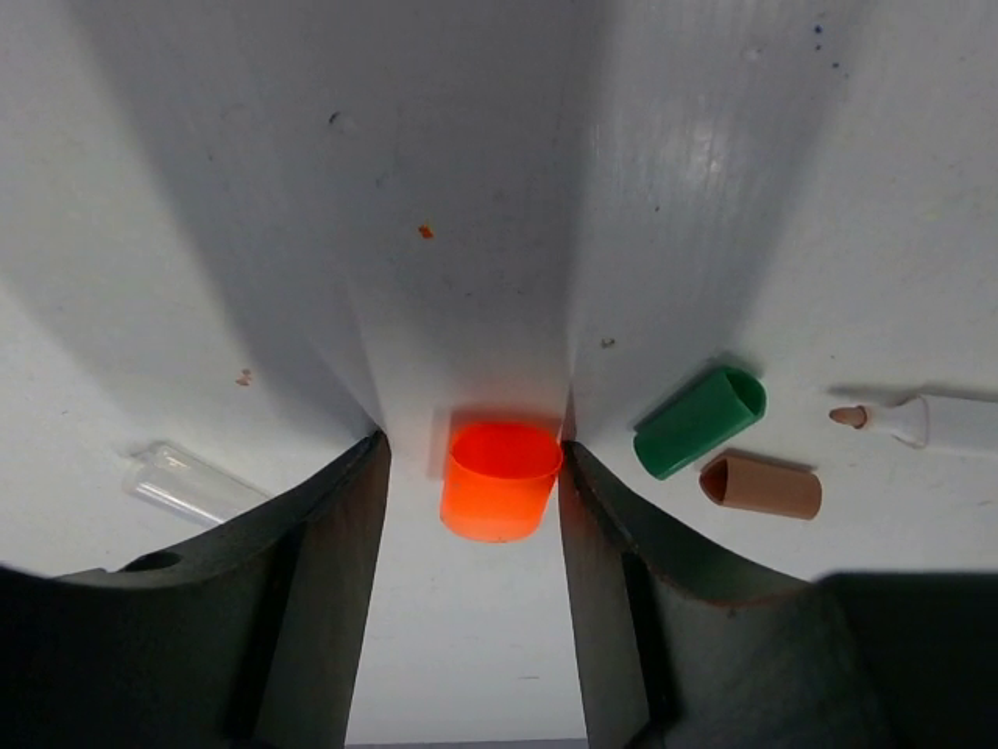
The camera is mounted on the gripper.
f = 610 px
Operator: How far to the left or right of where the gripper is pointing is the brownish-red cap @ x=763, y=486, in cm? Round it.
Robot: 7 centimetres right
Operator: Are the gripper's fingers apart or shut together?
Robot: Apart, so it's open
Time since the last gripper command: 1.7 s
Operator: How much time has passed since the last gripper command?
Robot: 1.7 s
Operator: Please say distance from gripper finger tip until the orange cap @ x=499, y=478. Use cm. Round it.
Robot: 2 centimetres
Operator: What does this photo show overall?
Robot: Two dark gripper fingers reach in from the bottom, with a bright orange cap between their tips. A green cap, a brown cap and a white marker with a brown tip lie to the right. A clear, tube-like piece lies to the left.
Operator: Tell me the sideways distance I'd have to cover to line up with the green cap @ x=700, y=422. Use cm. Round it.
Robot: 5 centimetres right
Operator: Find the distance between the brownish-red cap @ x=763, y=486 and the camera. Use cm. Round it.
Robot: 15 centimetres
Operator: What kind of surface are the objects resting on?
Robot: A smooth white surface with small marks
